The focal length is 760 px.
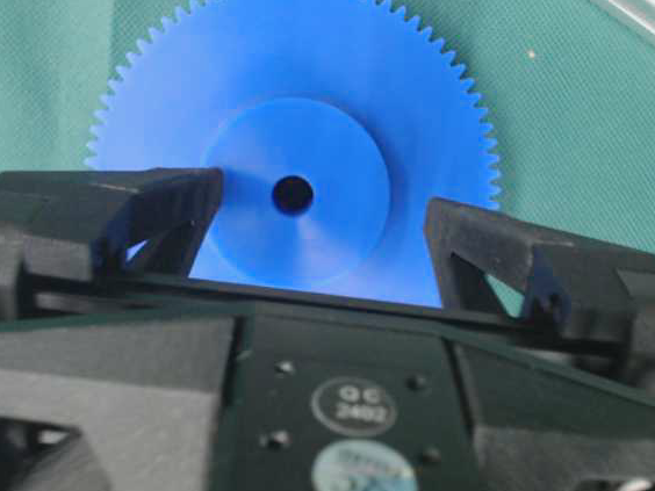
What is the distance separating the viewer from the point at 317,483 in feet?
0.250

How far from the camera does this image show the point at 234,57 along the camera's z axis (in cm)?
21.4

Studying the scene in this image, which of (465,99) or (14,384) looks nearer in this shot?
(14,384)

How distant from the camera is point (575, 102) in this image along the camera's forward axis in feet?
0.751

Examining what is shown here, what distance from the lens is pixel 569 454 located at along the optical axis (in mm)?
90

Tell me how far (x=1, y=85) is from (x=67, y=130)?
23mm

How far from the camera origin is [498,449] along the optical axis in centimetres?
8.9

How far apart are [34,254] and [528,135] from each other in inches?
6.30

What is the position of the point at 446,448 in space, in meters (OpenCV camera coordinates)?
(0.013, 0.022, 0.083)

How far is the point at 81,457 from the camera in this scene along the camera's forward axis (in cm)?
9.6

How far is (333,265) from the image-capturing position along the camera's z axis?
0.742 feet

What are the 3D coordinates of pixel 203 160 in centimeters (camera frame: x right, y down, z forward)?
(-3.6, -2.4, 21.7)

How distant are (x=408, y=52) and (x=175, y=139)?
7.1 centimetres

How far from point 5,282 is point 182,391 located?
4.3 centimetres

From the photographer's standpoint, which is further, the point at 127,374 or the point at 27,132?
the point at 27,132

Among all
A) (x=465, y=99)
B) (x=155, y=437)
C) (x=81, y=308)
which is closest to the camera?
(x=155, y=437)

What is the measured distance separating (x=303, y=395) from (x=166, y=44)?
15.2 centimetres

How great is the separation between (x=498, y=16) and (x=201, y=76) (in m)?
0.088

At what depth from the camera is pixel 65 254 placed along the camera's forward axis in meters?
0.118

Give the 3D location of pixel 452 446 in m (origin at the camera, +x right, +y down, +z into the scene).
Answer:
(0.014, 0.022, 0.083)

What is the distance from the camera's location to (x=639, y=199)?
237 mm

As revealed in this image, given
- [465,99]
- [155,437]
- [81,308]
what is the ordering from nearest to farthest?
[155,437] < [81,308] < [465,99]
